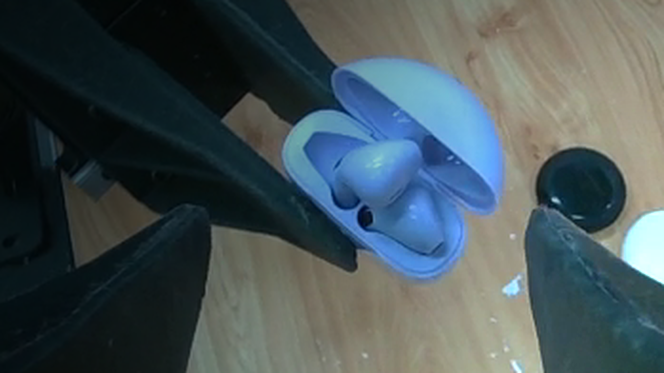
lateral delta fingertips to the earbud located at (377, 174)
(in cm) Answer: right by 0.2
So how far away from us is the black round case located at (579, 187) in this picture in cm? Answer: 40.2
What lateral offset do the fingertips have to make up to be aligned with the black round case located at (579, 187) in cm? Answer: right by 10.5
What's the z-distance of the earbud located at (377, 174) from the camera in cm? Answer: 15.6
